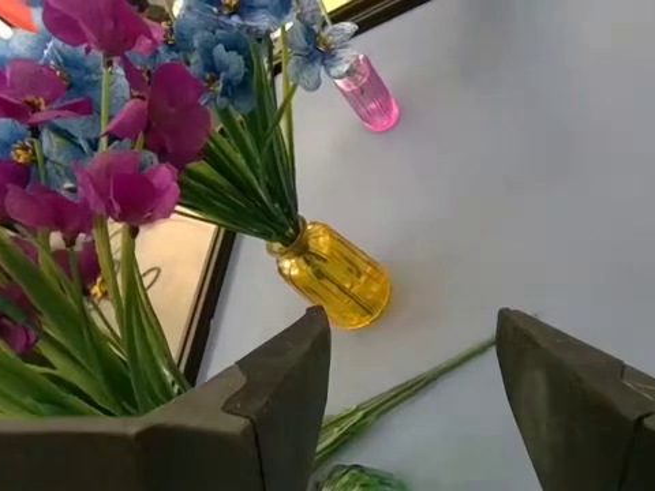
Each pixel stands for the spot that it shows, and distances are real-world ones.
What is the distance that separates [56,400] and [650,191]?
36.1cm

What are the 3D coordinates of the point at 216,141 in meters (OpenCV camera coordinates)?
(-0.058, -0.055, 0.241)

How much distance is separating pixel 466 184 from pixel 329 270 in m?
0.155

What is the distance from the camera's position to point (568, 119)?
0.363 metres

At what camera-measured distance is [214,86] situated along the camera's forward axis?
0.631 feet

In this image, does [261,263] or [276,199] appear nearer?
[276,199]

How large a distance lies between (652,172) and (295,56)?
27.9cm

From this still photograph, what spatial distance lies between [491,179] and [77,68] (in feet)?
1.056

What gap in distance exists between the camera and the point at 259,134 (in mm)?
239

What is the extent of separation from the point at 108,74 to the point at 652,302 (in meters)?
0.309

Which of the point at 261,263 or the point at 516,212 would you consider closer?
the point at 516,212

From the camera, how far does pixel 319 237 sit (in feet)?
1.089

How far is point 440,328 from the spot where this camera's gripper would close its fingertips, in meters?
0.243

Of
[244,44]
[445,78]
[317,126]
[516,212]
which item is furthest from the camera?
[317,126]

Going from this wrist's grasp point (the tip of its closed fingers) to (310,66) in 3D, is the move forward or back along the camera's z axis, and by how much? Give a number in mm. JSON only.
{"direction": "forward", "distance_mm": 67}

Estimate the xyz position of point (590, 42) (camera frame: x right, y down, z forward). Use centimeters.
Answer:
(24.7, -19.1, 39.0)

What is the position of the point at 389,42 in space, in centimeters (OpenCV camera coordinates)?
(8.3, -26.9, 58.2)

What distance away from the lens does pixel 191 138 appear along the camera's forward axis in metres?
0.155

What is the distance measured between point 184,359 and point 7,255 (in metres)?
0.344

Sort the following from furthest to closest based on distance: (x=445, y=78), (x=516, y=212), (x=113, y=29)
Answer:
(x=445, y=78), (x=516, y=212), (x=113, y=29)

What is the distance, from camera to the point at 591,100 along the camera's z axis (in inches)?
14.10

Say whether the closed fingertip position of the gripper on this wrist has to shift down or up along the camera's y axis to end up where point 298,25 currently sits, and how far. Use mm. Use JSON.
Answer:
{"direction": "up", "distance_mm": 103}

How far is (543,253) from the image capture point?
317 millimetres

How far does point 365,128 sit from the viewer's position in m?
0.522

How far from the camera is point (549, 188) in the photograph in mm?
340

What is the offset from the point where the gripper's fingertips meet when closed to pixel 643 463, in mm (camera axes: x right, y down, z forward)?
(19, 8, -56)

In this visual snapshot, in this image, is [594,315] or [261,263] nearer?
[594,315]
